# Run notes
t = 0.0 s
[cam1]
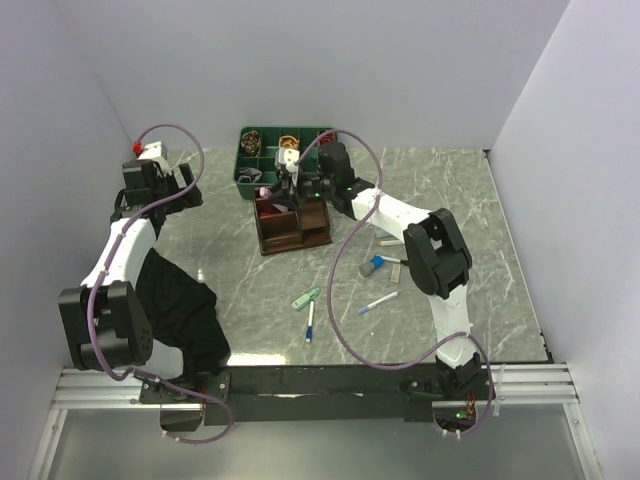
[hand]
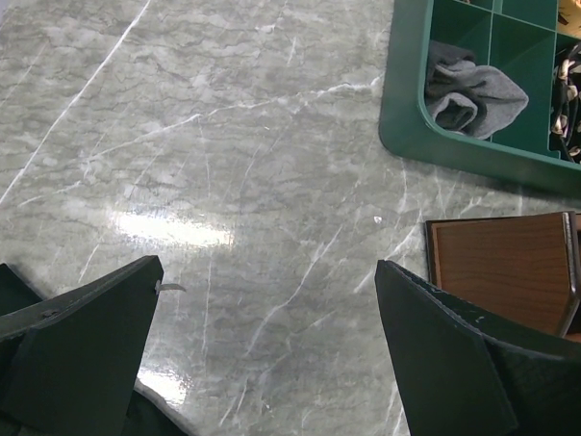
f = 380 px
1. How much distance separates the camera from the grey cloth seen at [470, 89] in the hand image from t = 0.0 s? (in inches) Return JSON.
{"estimate_in": 10.9}
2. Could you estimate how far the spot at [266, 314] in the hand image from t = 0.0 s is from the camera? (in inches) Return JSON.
{"estimate_in": 12.0}
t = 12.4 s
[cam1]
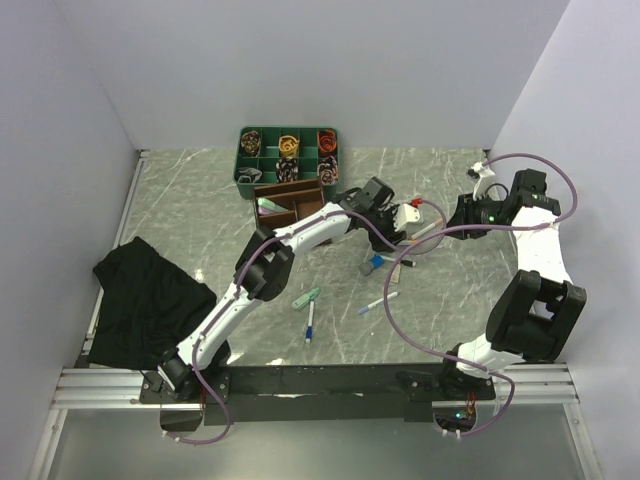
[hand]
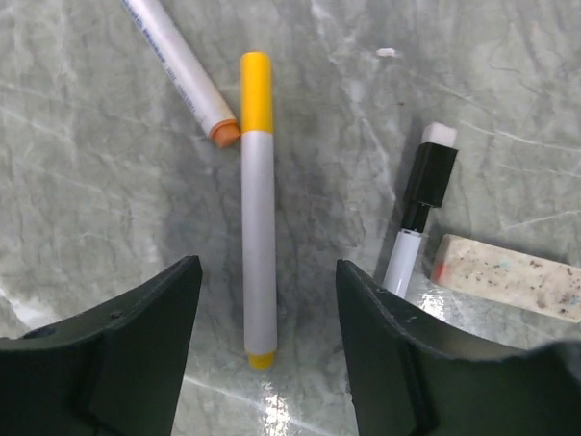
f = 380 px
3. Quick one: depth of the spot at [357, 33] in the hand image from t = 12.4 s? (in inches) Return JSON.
{"estimate_in": 6.0}
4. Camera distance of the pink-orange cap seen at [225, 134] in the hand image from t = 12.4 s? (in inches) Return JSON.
{"estimate_in": 5.8}
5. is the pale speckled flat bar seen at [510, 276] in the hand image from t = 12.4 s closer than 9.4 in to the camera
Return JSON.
{"estimate": true}
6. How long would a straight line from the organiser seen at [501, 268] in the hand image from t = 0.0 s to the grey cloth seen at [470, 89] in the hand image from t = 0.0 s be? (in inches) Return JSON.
{"estimate_in": 5.1}
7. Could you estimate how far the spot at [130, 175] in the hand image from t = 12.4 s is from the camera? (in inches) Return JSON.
{"estimate_in": 6.2}
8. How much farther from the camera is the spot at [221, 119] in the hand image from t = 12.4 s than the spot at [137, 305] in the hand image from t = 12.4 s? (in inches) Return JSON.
{"estimate_in": 2.0}
